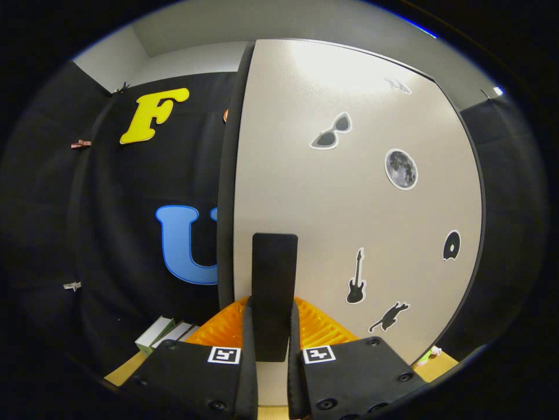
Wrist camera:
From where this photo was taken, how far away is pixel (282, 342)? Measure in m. 0.116 m
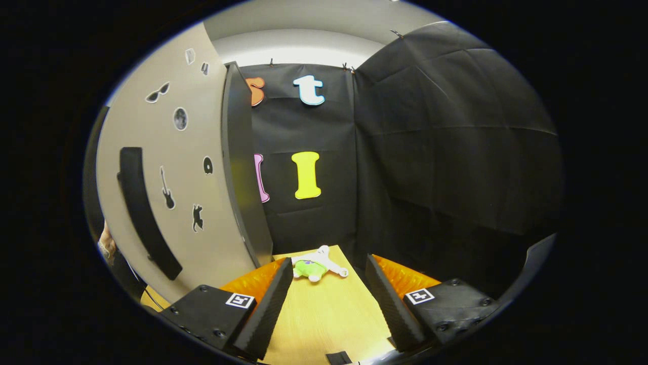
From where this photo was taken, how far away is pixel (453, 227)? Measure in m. 0.443 m
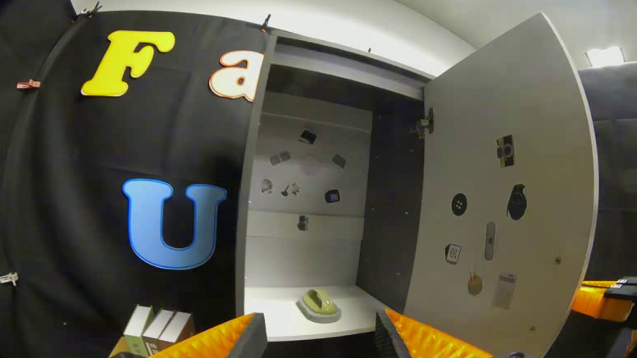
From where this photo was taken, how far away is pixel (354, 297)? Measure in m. 0.649 m
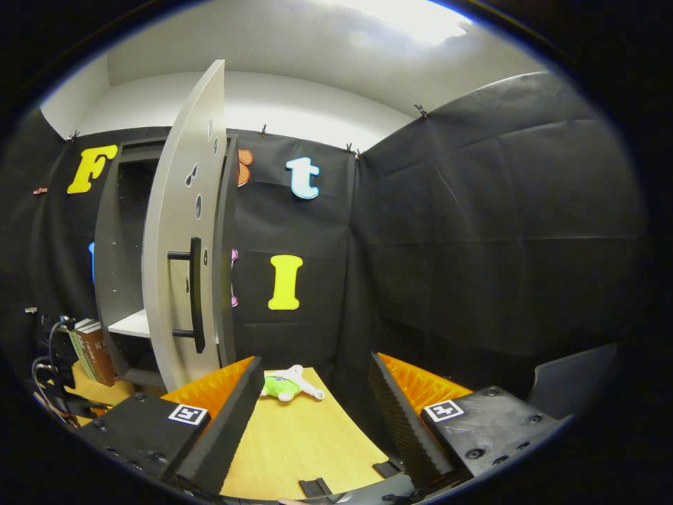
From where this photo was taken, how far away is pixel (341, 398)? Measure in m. 1.012 m
